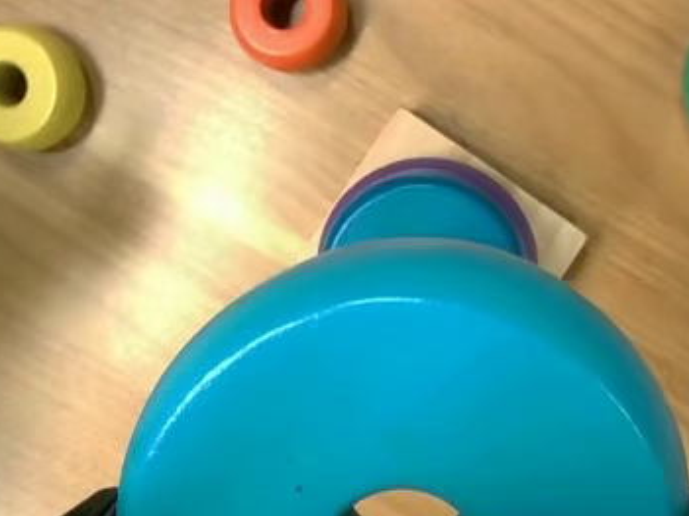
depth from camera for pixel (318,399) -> 7.5 centimetres.
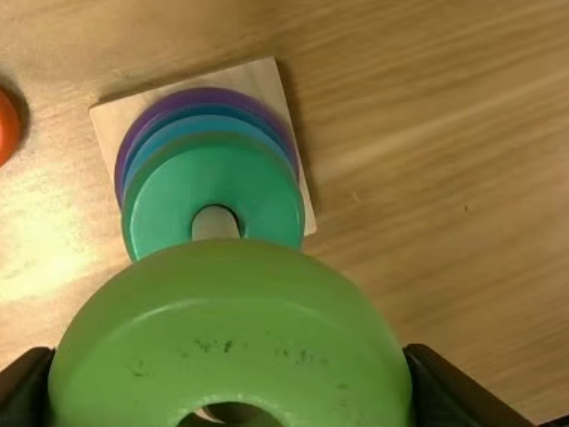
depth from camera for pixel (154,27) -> 25.2 centimetres.
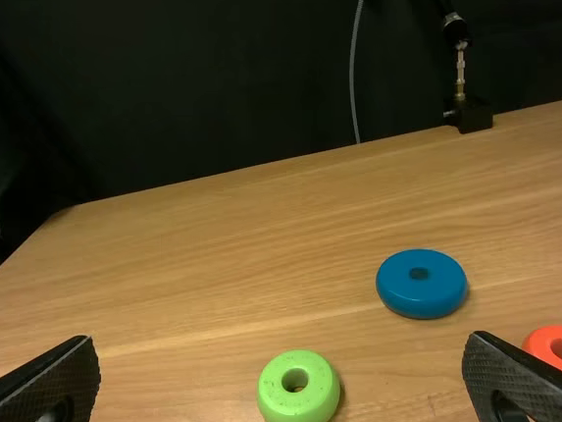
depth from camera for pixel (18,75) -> 62.1 centimetres.
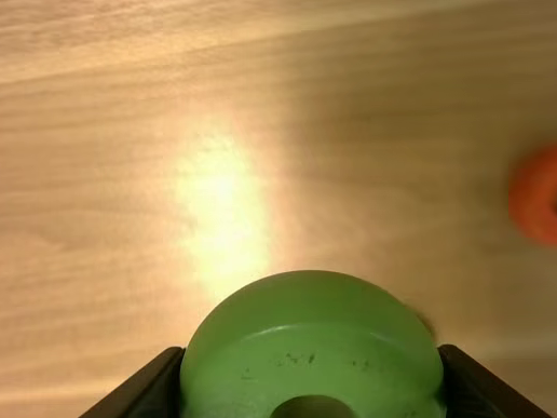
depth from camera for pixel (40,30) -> 17.5 centimetres.
